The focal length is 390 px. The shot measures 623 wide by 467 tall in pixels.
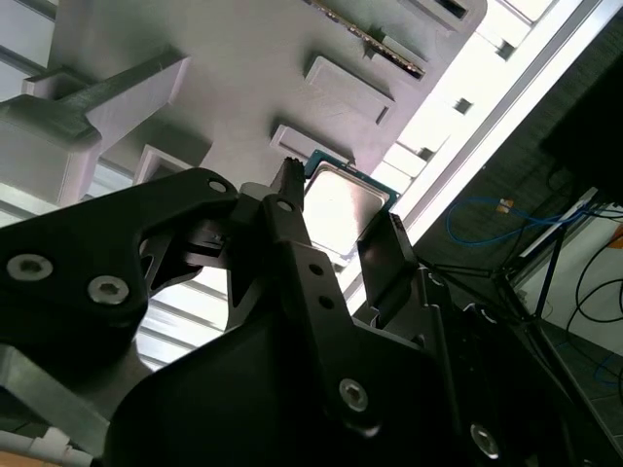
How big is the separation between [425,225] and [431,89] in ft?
0.352

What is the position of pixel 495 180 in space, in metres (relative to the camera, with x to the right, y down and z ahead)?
(0.587, -0.161, 1.213)

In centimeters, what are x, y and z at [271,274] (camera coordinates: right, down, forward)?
(-0.9, 1.0, 9.3)

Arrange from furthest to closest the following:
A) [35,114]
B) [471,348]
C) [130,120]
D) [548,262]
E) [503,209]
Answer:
[503,209], [548,262], [130,120], [35,114], [471,348]

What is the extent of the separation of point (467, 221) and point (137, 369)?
1357mm

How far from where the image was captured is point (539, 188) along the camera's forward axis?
122.3 centimetres

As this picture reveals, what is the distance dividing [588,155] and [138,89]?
3.813 ft

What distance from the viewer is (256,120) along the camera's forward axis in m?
0.256

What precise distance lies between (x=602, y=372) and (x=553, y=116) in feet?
3.804

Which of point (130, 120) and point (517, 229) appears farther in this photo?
point (517, 229)

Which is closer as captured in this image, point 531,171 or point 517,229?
point 531,171

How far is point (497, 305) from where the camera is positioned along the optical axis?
50.97 inches

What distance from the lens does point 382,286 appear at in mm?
136

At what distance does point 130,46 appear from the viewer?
23.2 cm

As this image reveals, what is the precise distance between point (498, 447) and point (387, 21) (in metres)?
0.225

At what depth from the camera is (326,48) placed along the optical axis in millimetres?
232

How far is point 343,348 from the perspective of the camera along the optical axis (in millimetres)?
72

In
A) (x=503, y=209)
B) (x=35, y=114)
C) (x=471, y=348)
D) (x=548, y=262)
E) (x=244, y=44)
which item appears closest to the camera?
(x=471, y=348)

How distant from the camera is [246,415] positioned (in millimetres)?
60

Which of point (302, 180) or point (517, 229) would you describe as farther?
point (517, 229)

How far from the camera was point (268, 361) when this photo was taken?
7.1cm

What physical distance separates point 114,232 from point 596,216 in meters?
1.312

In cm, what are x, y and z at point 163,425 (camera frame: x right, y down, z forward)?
(-2.1, 2.7, 5.3)
